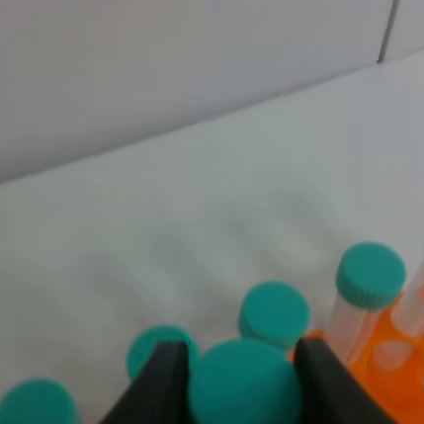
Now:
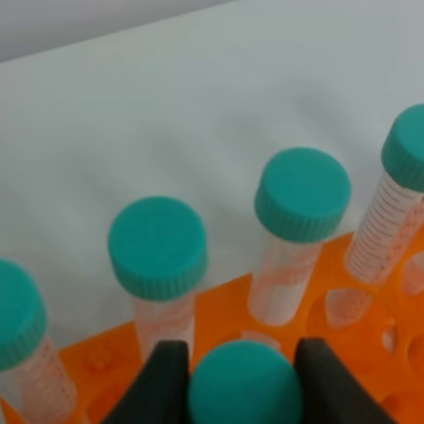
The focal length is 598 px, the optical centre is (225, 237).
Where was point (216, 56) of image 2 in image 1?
[214, 160]
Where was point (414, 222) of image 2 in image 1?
[367, 327]
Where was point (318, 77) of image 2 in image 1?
[302, 175]
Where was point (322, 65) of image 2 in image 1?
[305, 164]
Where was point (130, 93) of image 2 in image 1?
[141, 195]
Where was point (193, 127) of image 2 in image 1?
[194, 223]
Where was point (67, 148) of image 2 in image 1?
[87, 247]
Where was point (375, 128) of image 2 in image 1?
[351, 220]
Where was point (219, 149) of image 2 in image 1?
[217, 243]
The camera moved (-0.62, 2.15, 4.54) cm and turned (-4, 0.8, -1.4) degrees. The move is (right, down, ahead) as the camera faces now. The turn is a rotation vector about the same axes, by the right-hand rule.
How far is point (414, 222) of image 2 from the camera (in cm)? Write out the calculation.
In image 1: (367, 327)
Lens distortion: small
Without the rotation = (367, 327) rotated by (4, -0.8, 1.4) degrees = (355, 288)
Disparity in y = 288 − 222 = 66 px
Pixels from centre = 288 − 237 = 51 px
Depth = (focal length × move down − pixels from centre × move ahead) ÷ disparity = (598 × 2.15 − 51 × 4.54) ÷ 66 = (1285.7 − 231.54) ÷ 66 = 1054.16 ÷ 66 = 16.0 cm
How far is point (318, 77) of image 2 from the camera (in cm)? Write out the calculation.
In image 1: (302, 175)
Lens distortion: small
Without the rotation = (302, 175) rotated by (4, -0.8, 1.4) degrees = (296, 134)
Disparity in y = 134 − 77 = 57 px
Pixels from centre = 134 − 237 = -103 px
Depth = (focal length × move down − pixels from centre × move ahead) ÷ disparity = (598 × 2.15 − (-103) × 4.54) ÷ 57 = (1285.7 − (-467.62)) ÷ 57 = 1753.32 ÷ 57 = 30.8 cm
